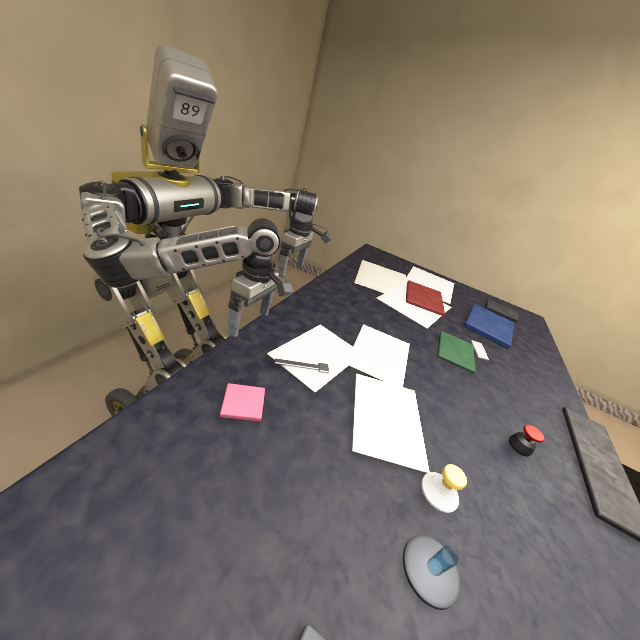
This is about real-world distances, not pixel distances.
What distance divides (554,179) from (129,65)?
8.488ft

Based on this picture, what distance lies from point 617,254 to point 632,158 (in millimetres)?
613

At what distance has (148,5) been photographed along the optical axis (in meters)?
1.241

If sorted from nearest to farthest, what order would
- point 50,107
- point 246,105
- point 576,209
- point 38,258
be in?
point 50,107
point 38,258
point 246,105
point 576,209

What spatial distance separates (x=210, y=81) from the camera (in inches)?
27.71

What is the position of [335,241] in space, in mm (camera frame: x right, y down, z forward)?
(155, -783, 2957)

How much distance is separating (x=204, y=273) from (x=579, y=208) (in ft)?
9.078

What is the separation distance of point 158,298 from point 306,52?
212.6 cm

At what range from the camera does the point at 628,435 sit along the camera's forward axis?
2.340 meters

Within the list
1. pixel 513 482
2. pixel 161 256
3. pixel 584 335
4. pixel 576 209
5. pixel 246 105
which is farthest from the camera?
pixel 584 335

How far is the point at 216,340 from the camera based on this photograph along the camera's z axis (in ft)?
4.336

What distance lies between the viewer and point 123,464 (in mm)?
580

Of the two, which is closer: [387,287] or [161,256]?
[161,256]

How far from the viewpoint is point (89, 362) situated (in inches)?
63.42

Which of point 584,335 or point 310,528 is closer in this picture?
point 310,528

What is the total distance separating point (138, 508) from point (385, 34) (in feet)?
9.816

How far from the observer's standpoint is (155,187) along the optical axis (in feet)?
2.710

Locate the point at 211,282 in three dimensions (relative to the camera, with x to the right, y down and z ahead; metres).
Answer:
(-0.897, -0.310, 2.451)

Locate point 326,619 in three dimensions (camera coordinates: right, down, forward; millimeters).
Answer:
(10, 480, 475)

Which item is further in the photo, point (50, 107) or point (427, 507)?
point (50, 107)

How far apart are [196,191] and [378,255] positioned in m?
1.323

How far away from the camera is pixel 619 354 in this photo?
7.659ft

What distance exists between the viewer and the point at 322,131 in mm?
2586
